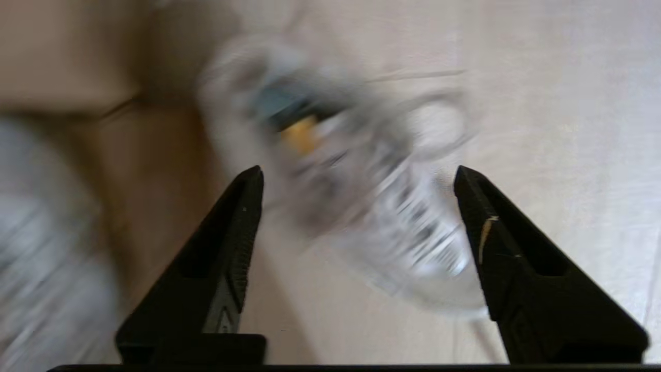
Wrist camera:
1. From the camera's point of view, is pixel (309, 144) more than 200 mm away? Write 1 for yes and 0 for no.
1
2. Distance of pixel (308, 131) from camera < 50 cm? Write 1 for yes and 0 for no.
1
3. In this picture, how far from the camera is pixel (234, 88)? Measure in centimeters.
26.8
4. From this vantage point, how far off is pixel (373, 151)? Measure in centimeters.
29.7
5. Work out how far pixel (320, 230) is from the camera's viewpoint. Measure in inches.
12.5
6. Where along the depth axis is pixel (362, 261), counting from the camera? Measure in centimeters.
33.1
